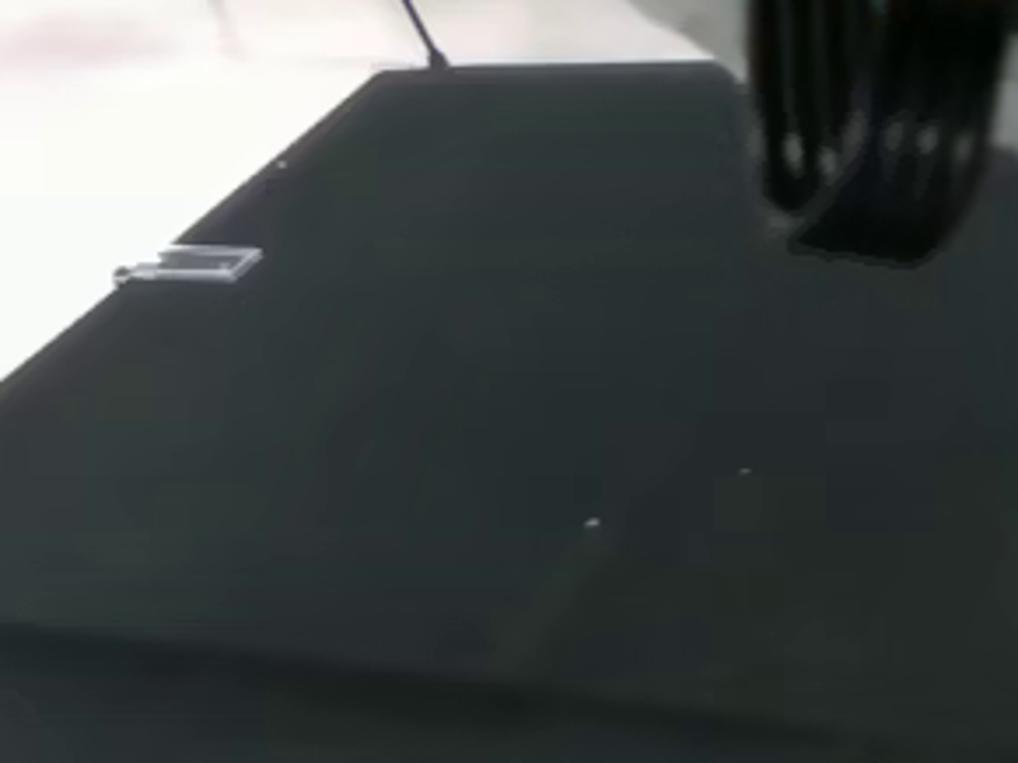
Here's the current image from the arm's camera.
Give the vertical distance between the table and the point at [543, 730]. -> 0.000 m
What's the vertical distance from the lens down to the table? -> 0.269 m
